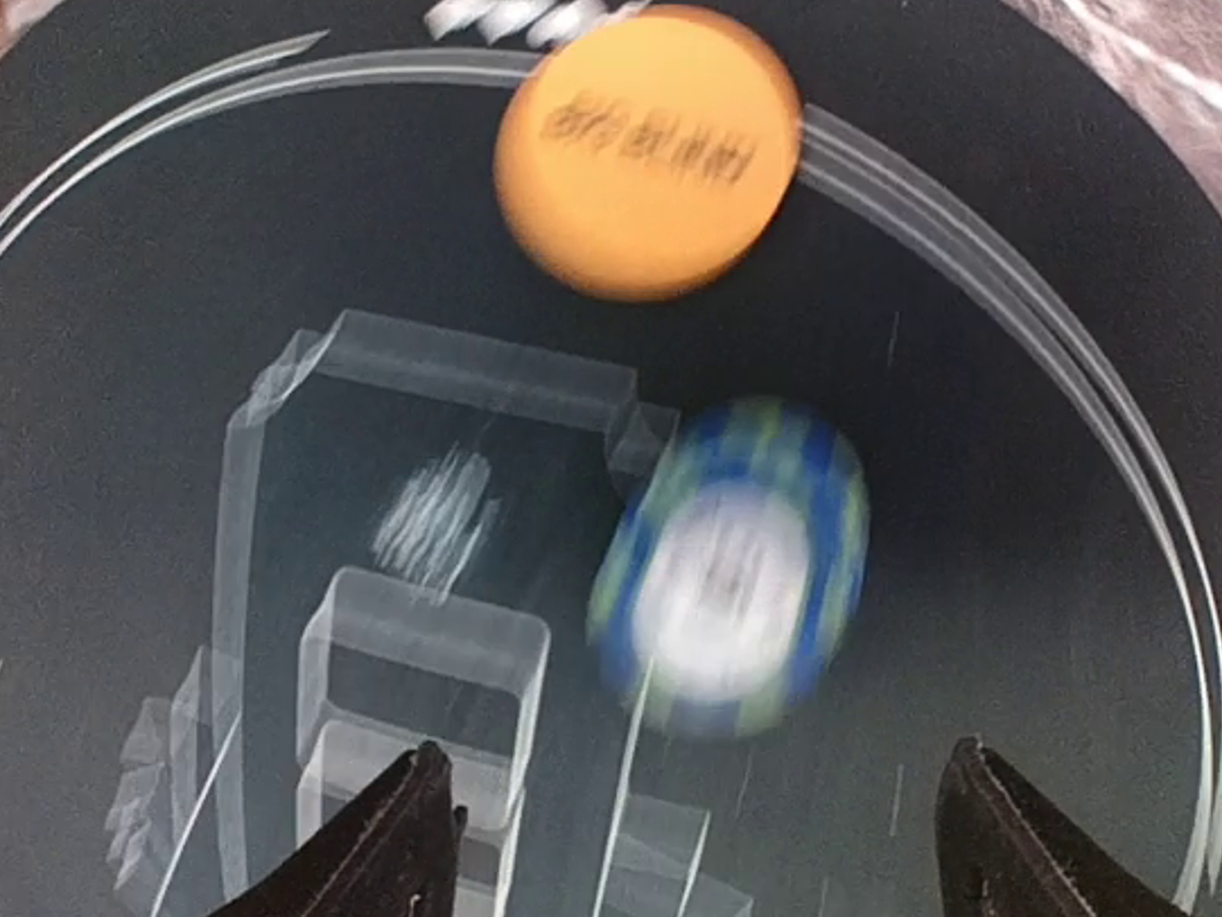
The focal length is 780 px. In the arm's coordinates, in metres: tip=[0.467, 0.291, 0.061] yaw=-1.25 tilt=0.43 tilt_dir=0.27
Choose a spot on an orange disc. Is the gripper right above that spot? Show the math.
Orange disc: at (649, 147)
Where the gripper would land: (695, 700)
Offset right in the image ~ -0.007 m
Offset up in the image ~ 0.098 m
Image right, in the arm's axes = (cos(yaw), sin(yaw)) = (cos(-1.25), sin(-1.25)) = (0.315, -0.949)
Image up, in the arm's axes = (-sin(yaw), cos(yaw)) = (0.949, 0.315)
Move = offset right * image right + offset up * image up = -0.007 * (0.315, -0.949) + 0.098 * (0.949, 0.315) = (0.091, 0.038) m
New position = tip + move = (0.467, 0.291) + (0.091, 0.038) = (0.558, 0.329) m
Length of the move = sqrt(0.091**2 + 0.038**2) = 0.099 m
Lined up (within 0.02 m)? 0.099 >= 0.02, so no
